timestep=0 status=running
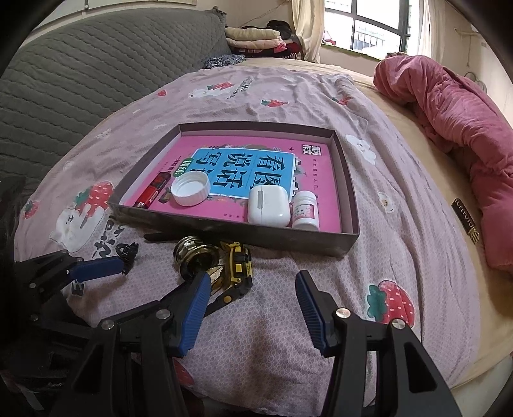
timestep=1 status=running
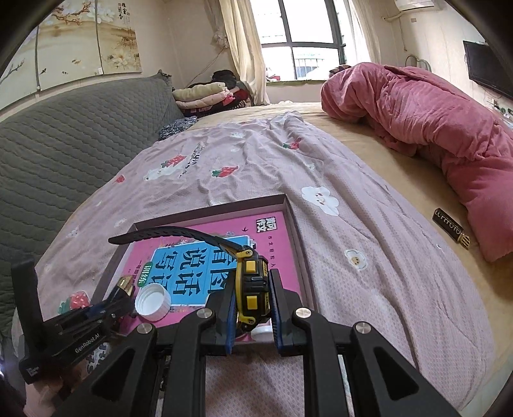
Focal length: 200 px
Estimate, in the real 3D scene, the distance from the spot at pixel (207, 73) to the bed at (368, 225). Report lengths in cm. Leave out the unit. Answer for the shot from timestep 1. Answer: 283.6
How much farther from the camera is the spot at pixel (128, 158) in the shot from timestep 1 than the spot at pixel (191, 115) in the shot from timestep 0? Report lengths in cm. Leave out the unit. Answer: 47.3
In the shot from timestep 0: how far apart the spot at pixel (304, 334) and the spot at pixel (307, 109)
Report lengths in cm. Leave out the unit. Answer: 49.9
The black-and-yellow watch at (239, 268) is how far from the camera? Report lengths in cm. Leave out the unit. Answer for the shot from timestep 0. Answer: 16.1
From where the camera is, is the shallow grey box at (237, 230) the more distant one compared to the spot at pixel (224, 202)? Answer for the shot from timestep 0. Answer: No
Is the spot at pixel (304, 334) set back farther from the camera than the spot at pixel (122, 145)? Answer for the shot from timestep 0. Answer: No
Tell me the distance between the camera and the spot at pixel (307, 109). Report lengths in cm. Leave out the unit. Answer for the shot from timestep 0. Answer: 43.7
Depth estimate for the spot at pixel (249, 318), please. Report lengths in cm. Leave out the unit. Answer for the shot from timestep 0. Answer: 16.2
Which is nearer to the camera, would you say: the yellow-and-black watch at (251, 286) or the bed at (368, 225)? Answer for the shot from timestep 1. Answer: yellow-and-black watch
